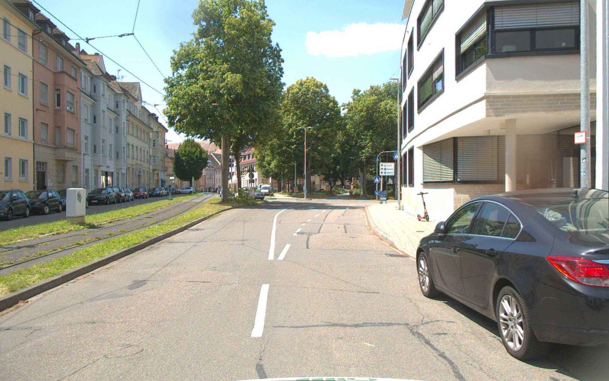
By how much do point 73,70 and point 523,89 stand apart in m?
47.9

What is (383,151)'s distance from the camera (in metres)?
77.6

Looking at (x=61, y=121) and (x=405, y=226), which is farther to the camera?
(x=61, y=121)

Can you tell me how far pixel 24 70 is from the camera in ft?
126

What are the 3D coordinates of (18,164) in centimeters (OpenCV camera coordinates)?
(-2121, -160, 3730)

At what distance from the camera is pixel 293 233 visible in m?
18.2

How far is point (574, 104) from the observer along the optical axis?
14.2m

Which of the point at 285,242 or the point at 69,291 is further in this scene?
the point at 285,242

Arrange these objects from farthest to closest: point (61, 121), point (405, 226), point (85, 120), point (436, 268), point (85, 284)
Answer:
1. point (85, 120)
2. point (61, 121)
3. point (405, 226)
4. point (85, 284)
5. point (436, 268)

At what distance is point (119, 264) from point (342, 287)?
17.6ft

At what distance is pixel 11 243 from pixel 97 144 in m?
46.0

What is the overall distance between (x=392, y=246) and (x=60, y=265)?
854 centimetres

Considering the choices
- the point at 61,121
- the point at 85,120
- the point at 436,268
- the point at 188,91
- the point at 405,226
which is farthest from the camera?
the point at 85,120

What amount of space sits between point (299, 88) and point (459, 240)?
225 ft

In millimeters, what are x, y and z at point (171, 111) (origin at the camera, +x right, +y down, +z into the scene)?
(-11336, -5916, 42001)

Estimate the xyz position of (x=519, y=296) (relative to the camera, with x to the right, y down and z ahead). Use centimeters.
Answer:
(196, 96, 478)

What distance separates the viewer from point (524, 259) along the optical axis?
4729 mm

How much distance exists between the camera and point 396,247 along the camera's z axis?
14681 mm

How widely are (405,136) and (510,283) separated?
2800cm

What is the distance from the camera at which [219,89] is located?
40208 mm

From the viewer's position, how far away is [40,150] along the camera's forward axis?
137 feet

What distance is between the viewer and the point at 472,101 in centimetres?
1570

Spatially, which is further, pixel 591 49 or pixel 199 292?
pixel 591 49
